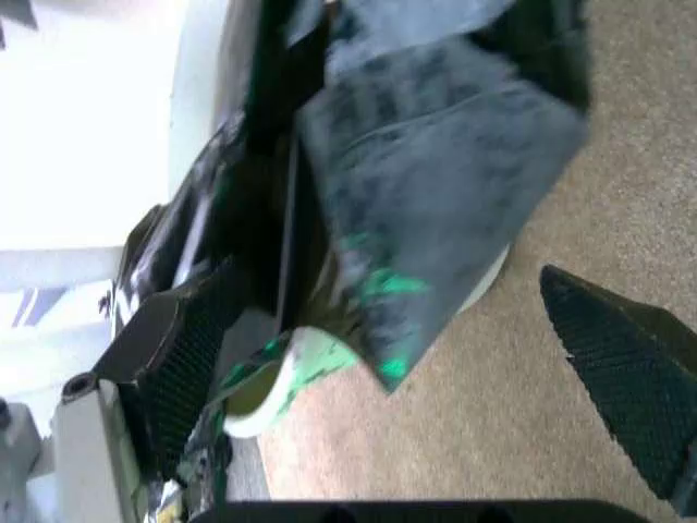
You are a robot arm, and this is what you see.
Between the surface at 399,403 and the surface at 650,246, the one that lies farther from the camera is the surface at 399,403.
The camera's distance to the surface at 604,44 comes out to 11.5 inches.
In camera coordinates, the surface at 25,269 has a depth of 39.4 inches.
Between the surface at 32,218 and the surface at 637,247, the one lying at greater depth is the surface at 32,218.
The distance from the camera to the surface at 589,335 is 3.7 inches.
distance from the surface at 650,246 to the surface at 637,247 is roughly 0.3 inches
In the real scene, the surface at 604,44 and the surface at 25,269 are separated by 52.8 inches, point to point.
